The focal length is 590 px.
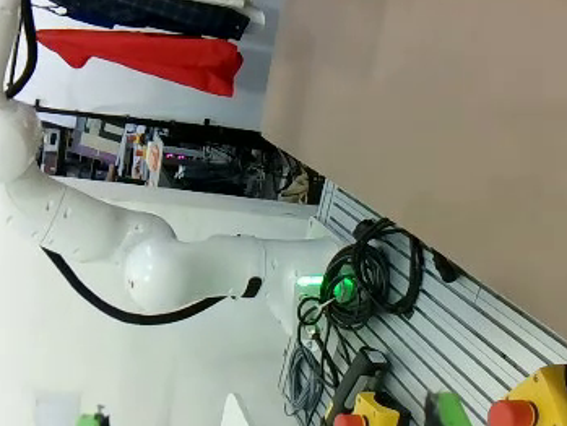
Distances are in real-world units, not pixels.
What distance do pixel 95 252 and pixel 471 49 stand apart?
2.177 ft

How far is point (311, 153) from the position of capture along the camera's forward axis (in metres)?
0.929

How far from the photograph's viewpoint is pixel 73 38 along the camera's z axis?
208.7cm

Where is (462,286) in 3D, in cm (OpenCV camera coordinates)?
(24.2, 9.9, 76.5)

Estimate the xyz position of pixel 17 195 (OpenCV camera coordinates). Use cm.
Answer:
(-41.7, -3.0, 85.5)

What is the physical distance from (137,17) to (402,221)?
1713mm

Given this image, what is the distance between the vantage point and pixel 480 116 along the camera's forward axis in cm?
55.6

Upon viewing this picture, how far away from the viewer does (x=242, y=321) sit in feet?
7.122

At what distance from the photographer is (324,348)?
104.2cm

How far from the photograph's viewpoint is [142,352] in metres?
2.060

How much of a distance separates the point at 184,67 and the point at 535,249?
6.067ft

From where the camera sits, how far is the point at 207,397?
85.64 inches

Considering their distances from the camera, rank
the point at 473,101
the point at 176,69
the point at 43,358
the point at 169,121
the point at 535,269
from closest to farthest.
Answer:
the point at 535,269, the point at 473,101, the point at 43,358, the point at 176,69, the point at 169,121

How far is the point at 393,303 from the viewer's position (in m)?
0.894

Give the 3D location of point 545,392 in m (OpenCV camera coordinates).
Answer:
(0.266, 0.180, 0.535)

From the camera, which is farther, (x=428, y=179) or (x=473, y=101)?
(x=428, y=179)

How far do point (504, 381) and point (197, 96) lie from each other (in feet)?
7.749

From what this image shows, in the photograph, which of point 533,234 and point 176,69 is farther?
point 176,69

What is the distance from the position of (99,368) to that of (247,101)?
1.507 meters

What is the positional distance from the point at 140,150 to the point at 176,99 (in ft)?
2.358

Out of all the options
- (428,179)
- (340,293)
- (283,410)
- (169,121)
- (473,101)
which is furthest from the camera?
(169,121)

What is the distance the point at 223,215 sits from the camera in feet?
7.014
